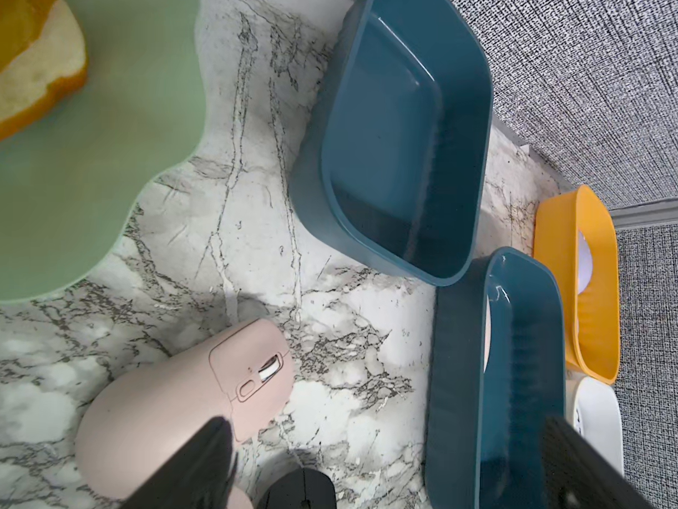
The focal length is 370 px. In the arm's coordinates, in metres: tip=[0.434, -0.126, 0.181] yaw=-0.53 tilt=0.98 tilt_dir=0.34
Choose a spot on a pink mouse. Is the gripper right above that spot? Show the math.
Pink mouse: pixel (232, 377)
Going straight down, the gripper lands at: (194, 373)
Gap right in the picture ≈ 0.020 m
Gap up in the picture ≈ -0.004 m
Picture right, in the arm's axes = (cos(yaw), sin(yaw)) = (cos(-0.53), sin(-0.53)) = (0.863, -0.506)
Picture up, in the arm's axes = (-sin(yaw), cos(yaw)) = (0.506, 0.863)
Move = gap right × picture right + gap up × picture up = 0.020 × (0.863, -0.506) + (-0.004) × (0.506, 0.863) = (0.015, -0.014) m
New position = tip + move = (0.434, -0.126) + (0.015, -0.014) = (0.449, -0.140) m
Length of the move = √(0.015² + (-0.014)²) = 0.021 m
Lined up (within 0.02 m)? 0.021 ≥ 0.02, so no
